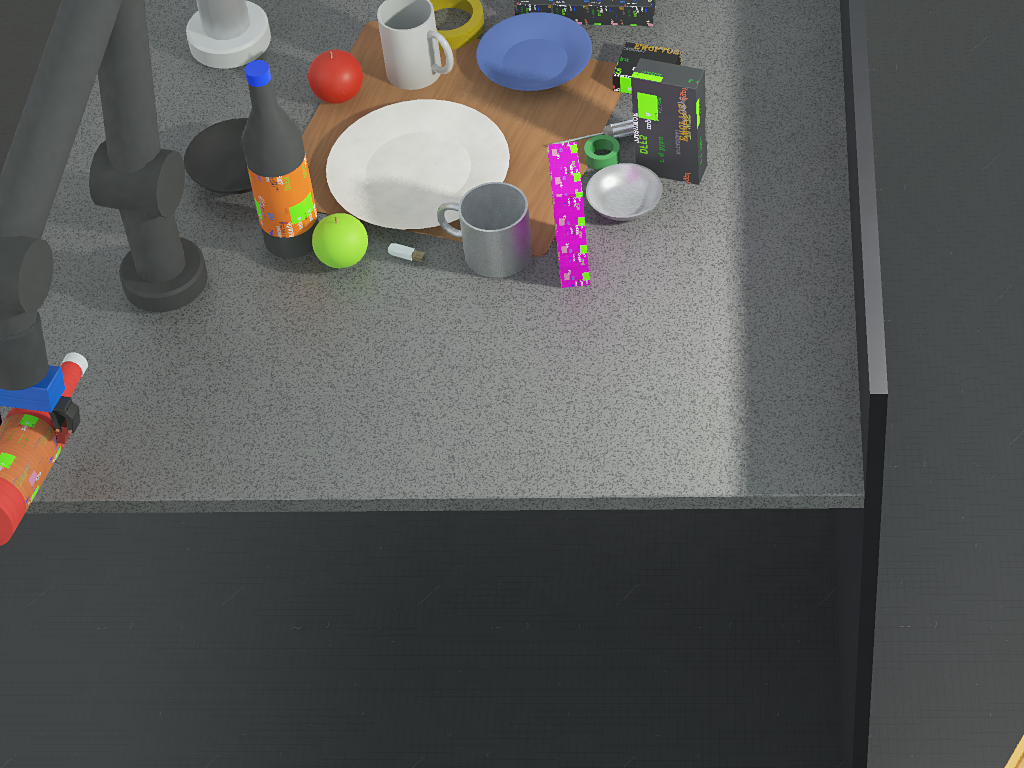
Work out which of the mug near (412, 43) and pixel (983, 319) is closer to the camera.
The mug near (412, 43) is in front.
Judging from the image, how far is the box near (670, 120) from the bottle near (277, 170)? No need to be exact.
My estimate is 0.5 m.
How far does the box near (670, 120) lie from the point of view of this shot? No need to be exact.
3.2 m.
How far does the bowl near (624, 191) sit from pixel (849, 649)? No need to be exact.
They're about 0.7 m apart.
